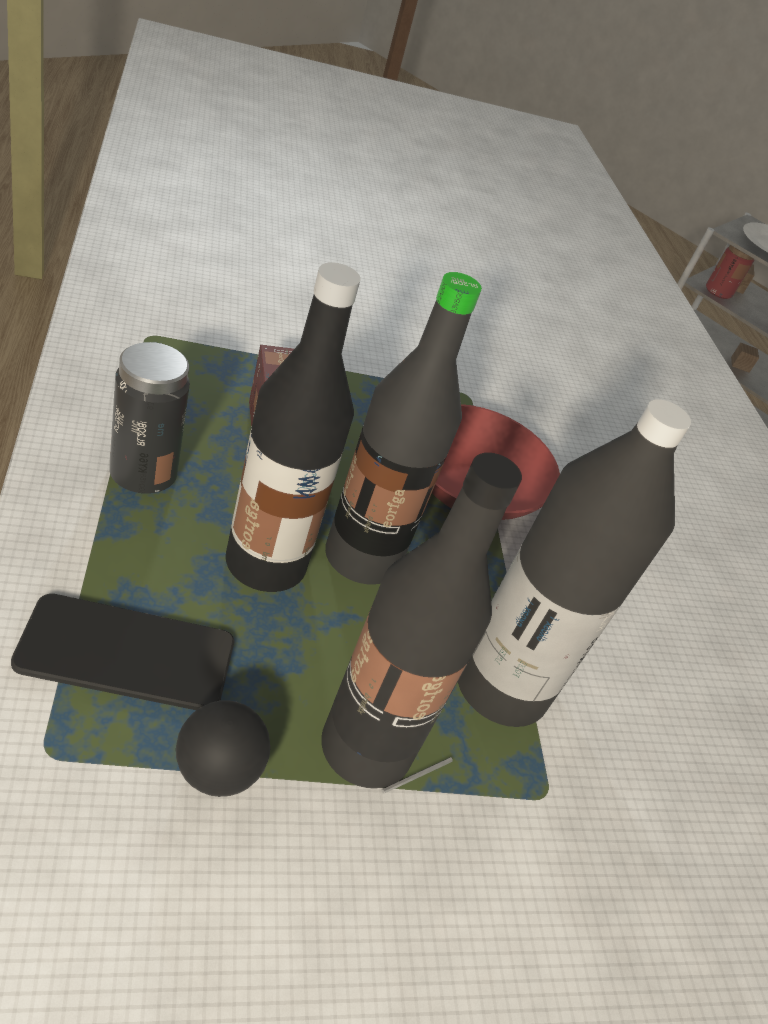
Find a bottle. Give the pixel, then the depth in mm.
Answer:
[419,635], 551 mm

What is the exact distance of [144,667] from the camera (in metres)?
0.691

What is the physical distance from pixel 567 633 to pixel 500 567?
228 mm

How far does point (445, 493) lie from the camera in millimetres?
874

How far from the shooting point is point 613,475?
59.1 centimetres

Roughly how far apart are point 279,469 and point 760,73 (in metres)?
3.672

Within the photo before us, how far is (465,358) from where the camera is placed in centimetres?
114.9

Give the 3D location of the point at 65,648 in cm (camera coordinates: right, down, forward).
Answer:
(-24.7, 10.6, 68.5)

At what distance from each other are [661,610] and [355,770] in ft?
1.317

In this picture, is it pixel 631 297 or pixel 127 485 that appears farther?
pixel 631 297

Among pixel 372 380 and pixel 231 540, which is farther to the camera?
pixel 372 380

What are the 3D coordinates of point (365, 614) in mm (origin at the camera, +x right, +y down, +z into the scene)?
(-17, 93, 799)

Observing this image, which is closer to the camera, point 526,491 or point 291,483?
point 291,483

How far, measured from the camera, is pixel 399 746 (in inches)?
25.09

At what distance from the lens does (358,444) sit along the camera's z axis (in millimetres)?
753

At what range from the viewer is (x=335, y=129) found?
157.5 cm

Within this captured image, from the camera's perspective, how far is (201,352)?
1010 millimetres

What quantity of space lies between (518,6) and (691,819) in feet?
13.934
